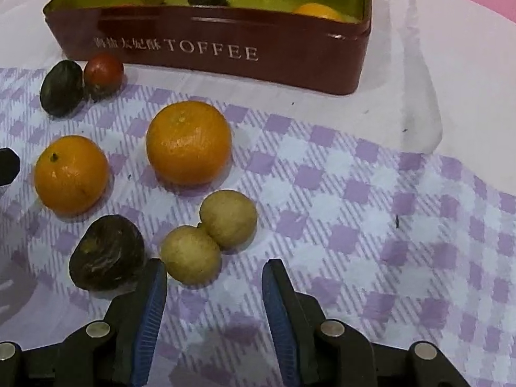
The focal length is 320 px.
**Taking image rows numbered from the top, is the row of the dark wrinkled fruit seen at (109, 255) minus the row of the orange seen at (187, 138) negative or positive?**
positive

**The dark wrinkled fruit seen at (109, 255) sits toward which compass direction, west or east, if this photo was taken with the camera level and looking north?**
west

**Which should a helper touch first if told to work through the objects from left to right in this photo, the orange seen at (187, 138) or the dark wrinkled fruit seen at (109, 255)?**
the dark wrinkled fruit

